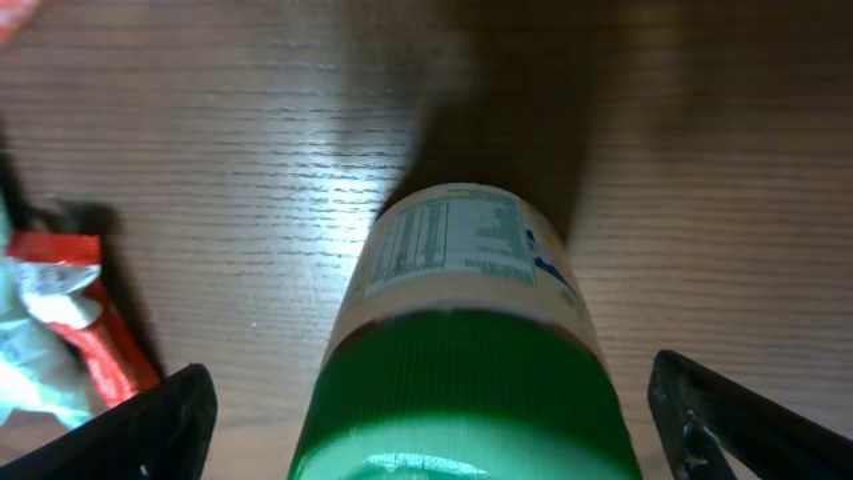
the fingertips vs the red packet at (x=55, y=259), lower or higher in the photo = lower
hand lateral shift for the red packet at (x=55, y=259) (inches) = left by 4.8
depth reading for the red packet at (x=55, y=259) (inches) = 5.6
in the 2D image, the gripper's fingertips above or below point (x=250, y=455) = above
